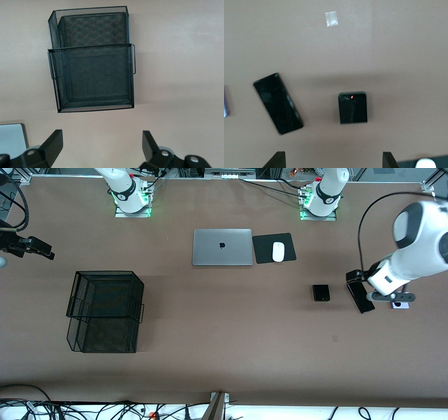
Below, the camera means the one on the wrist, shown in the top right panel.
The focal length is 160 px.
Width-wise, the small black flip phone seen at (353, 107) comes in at 0.071m.
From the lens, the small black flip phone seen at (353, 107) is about 0.416m away.
